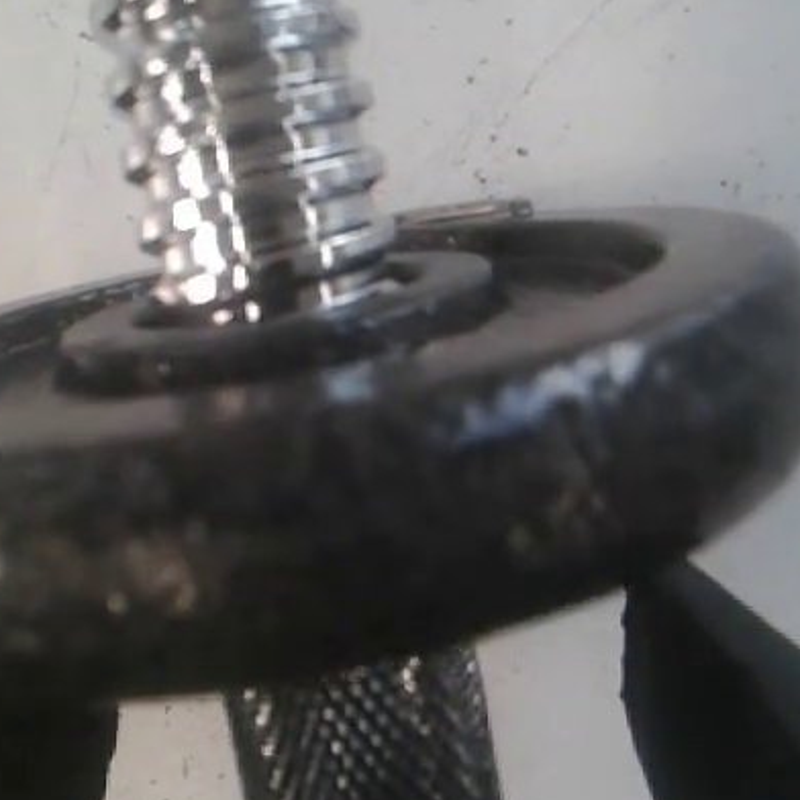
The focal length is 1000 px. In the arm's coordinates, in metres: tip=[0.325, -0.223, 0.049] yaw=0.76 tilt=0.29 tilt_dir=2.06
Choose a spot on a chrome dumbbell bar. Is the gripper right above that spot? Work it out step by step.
Chrome dumbbell bar: pixel (362, 770)
Where the gripper would land: (371, 627)
Gap right in the picture ≈ -0.003 m
Gap up in the picture ≈ -0.002 m
Picture right, in the arm's axes = (cos(yaw), sin(yaw)) = (cos(0.76), sin(0.76)) = (0.725, 0.689)
Picture up, in the arm's axes = (-sin(yaw), cos(yaw)) = (-0.689, 0.725)
Move = gap right · picture right + gap up · picture up = -0.003 · (0.725, 0.689) + (-0.002) · (-0.689, 0.725) = (-0.001, -0.004) m
Target = tip + move = (0.325, -0.223) + (-0.001, -0.004) = (0.324, -0.227) m
Length of the move = √((-0.001)² + (-0.004)²) = 0.004 m
Lined up (within 0.02 m)? 0.004 < 0.02, so yes
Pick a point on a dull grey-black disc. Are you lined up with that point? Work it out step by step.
Dull grey-black disc: pixel (278, 505)
Where the gripper would land: (371, 627)
Gap right in the picture ≈ -0.011 m
Gap up in the picture ≈ 0.031 m
Picture right, in the arm's axes = (cos(yaw), sin(yaw)) = (cos(0.76), sin(0.76)) = (0.725, 0.689)
Picture up, in the arm's axes = (-sin(yaw), cos(yaw)) = (-0.689, 0.725)
Move = gap right · picture right + gap up · picture up = -0.011 · (0.725, 0.689) + 0.031 · (-0.689, 0.725) = (-0.029, 0.015) m
Target = tip + move = (0.325, -0.223) + (-0.029, 0.015) = (0.296, -0.208) m
Length of the move = √((-0.029)² + 0.015²) = 0.033 m
Lined up (within 0.02 m)? 0.033 ≥ 0.02, so no
